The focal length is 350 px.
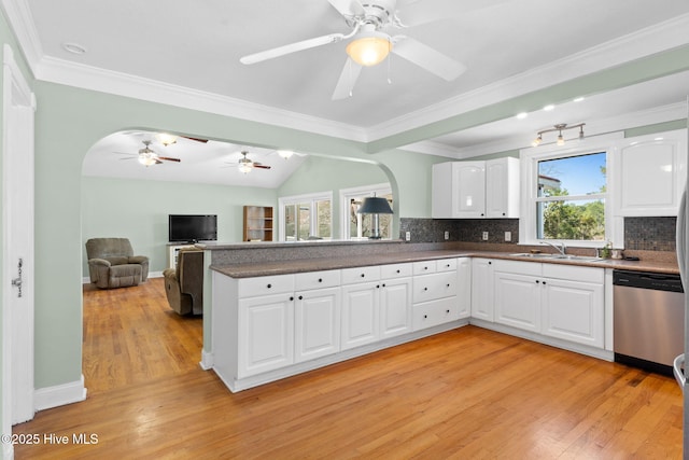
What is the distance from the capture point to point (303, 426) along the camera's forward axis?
7.16ft

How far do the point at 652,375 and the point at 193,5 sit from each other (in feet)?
13.7

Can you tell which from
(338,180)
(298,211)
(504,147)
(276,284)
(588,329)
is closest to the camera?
(276,284)

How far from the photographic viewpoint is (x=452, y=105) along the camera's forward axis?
3197 mm

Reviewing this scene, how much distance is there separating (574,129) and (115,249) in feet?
26.7

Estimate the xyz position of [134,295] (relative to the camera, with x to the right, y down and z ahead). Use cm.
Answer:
(-357, 111, 599)

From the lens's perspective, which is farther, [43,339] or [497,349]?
[497,349]

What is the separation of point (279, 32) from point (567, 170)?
3.75 m

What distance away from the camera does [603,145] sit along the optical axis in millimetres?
3793

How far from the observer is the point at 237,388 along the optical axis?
260cm

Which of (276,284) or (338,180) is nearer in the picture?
(276,284)

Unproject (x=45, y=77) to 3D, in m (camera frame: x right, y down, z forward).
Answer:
(-2.01, -1.03, 2.38)

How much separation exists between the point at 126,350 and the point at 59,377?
101cm

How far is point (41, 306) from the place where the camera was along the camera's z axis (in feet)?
7.78

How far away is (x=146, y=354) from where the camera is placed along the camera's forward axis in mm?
3316

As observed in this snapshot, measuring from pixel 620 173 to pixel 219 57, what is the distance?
3.65 meters

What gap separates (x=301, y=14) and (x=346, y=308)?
2.24 meters

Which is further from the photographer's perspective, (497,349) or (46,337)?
(497,349)

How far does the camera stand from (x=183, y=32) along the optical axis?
2102 millimetres

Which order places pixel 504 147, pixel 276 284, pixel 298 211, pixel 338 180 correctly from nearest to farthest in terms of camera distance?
pixel 276 284
pixel 504 147
pixel 338 180
pixel 298 211

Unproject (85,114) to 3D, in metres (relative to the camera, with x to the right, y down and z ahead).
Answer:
(-1.85, -0.82, 2.53)

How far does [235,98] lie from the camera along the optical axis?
10.1ft

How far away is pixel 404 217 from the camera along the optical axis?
4590 mm
